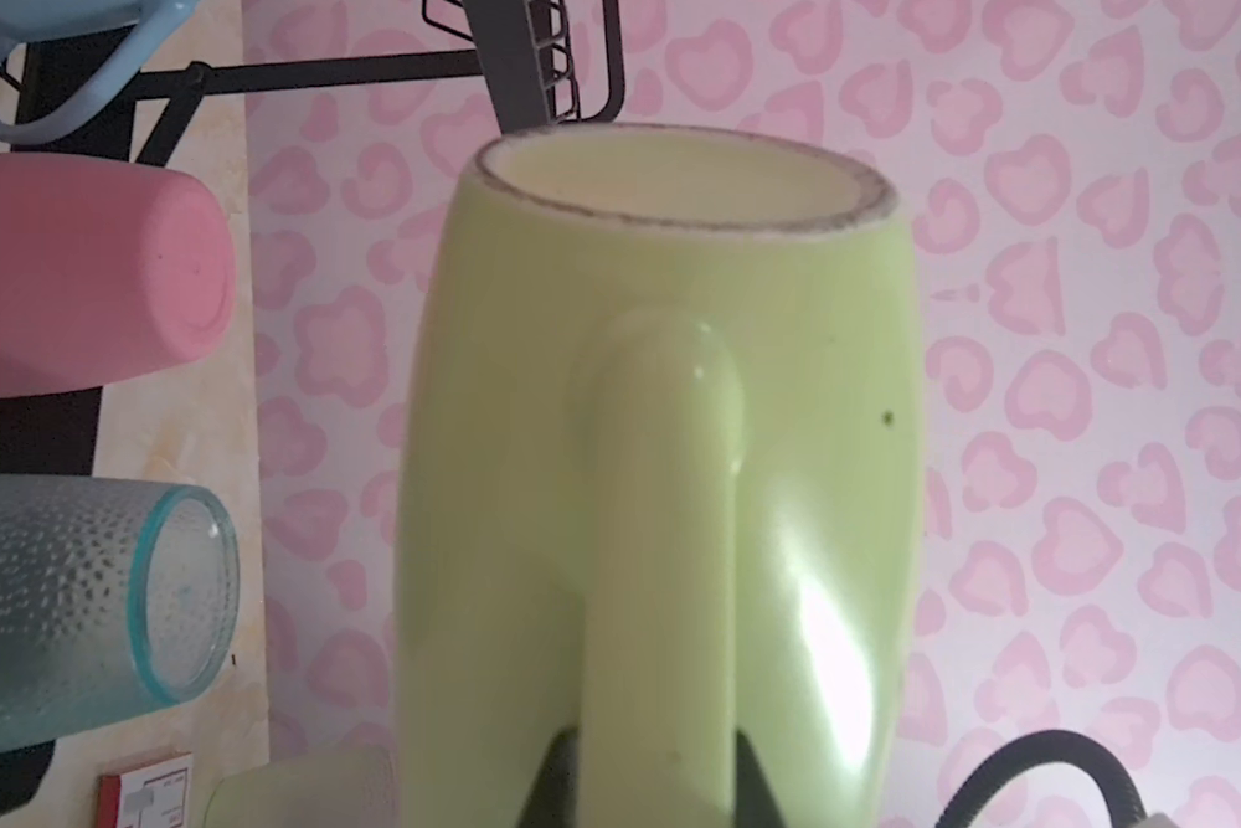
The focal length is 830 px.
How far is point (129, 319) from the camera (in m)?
0.254
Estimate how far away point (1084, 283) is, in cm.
68.6
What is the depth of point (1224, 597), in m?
0.680
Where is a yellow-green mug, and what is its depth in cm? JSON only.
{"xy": [664, 454], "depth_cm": 7.9}
